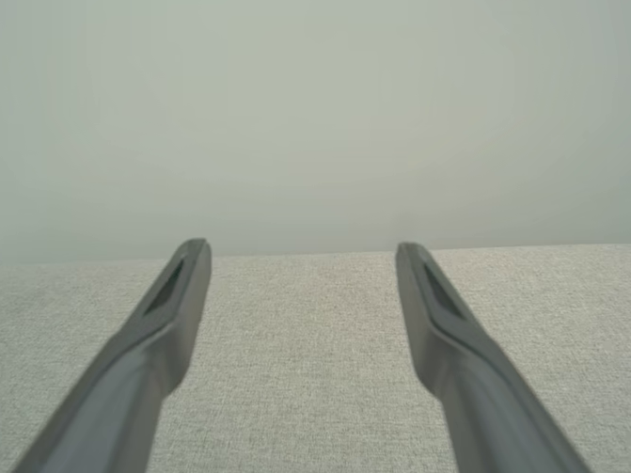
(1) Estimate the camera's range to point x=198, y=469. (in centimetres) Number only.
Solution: 26.0
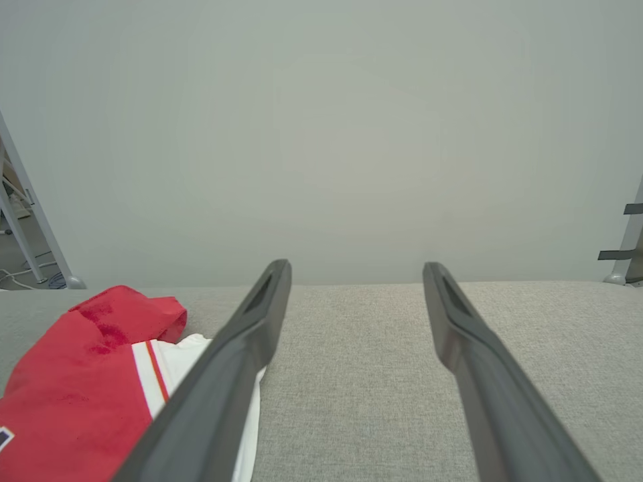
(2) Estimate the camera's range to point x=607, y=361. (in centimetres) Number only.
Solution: 26.4
